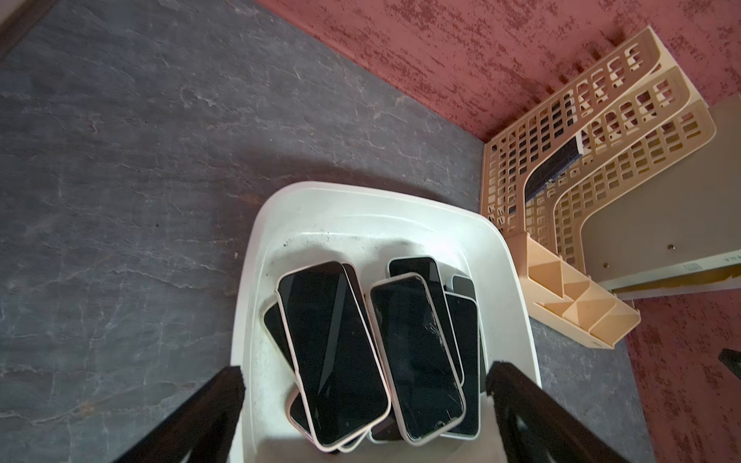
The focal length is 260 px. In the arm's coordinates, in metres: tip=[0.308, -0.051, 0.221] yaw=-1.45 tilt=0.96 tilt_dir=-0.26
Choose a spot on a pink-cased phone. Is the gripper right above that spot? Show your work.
Pink-cased phone: pixel (332, 353)
Where the gripper would land: (271, 355)
Gap right in the picture ≈ 0.048 m
Gap up in the picture ≈ 0.002 m
Picture right, in the arm's axes = (cos(yaw), sin(yaw)) = (cos(-1.45), sin(-1.45)) = (0.121, -0.993)
Picture up, in the arm's axes = (-sin(yaw), cos(yaw)) = (0.993, 0.121)
Move = gap right · picture right + gap up · picture up = 0.048 · (0.121, -0.993) + 0.002 · (0.993, 0.121) = (0.008, -0.047) m
Goal = tip + move = (0.308, -0.051) + (0.008, -0.047) = (0.316, -0.098) m
Distance to move = √(0.008² + (-0.047)²) = 0.048 m
Lined up (within 0.02 m)? 0.048 ≥ 0.02, so no
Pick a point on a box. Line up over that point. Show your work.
Box: pixel (361, 208)
Where the gripper would land: (271, 355)
Gap right in the picture ≈ 0.075 m
Gap up in the picture ≈ 0.151 m
Picture right, in the arm's axes = (cos(yaw), sin(yaw)) = (cos(-1.45), sin(-1.45)) = (0.121, -0.993)
Picture up, in the arm's axes = (-sin(yaw), cos(yaw)) = (0.993, 0.121)
Move = gap right · picture right + gap up · picture up = 0.075 · (0.121, -0.993) + 0.151 · (0.993, 0.121) = (0.159, -0.056) m
Goal = tip + move = (0.308, -0.051) + (0.159, -0.056) = (0.467, -0.107) m
Distance to move = √(0.159² + (-0.056)²) = 0.169 m
Lined up to begin with (within 0.02 m)? 0.169 ≥ 0.02, so no
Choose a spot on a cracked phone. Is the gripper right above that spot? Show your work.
Cracked phone: pixel (417, 356)
Where the gripper would land: (271, 355)
Gap right in the picture ≈ 0.143 m
Gap up in the picture ≈ -0.002 m
Picture right, in the arm's axes = (cos(yaw), sin(yaw)) = (cos(-1.45), sin(-1.45)) = (0.121, -0.993)
Picture up, in the arm's axes = (-sin(yaw), cos(yaw)) = (0.993, 0.121)
Move = gap right · picture right + gap up · picture up = 0.143 · (0.121, -0.993) + (-0.002) · (0.993, 0.121) = (0.015, -0.142) m
Goal = tip + move = (0.308, -0.051) + (0.015, -0.142) = (0.323, -0.193) m
Distance to move = √(0.015² + (-0.142)²) = 0.143 m
Lined up (within 0.02 m)? 0.143 ≥ 0.02, so no
